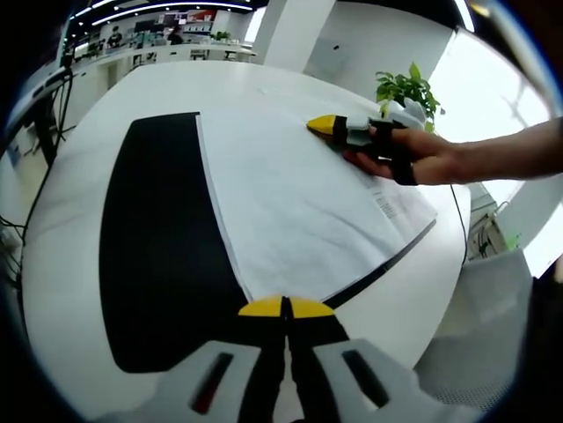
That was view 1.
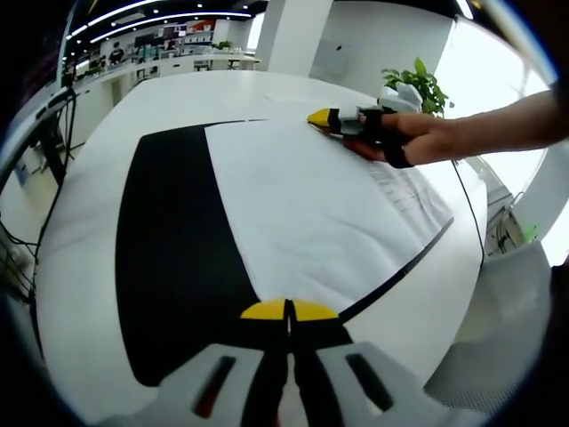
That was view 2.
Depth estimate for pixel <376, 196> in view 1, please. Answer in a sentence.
Pixel <376, 196> in view 1 sits 23.2 centimeters from the camera.
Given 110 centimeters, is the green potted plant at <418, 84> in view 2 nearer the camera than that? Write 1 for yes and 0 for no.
1
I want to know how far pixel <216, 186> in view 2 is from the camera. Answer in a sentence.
Pixel <216, 186> in view 2 appears at a camera distance of 17.8 centimeters.
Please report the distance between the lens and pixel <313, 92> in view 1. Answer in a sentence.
From where the picture was taken, pixel <313, 92> in view 1 is about 58.0 centimeters away.
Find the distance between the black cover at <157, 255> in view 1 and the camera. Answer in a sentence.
As far as I can tell, the black cover at <157, 255> in view 1 is 11.1 centimeters from the camera.
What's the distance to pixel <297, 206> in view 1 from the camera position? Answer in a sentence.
In camera coordinates, pixel <297, 206> in view 1 has a depth of 17.9 centimeters.
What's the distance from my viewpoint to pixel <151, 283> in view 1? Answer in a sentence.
The camera is separated from pixel <151, 283> in view 1 by 9.7 centimeters.
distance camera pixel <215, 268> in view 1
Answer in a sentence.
The scene depth at pixel <215, 268> in view 1 is 12.2 centimeters.
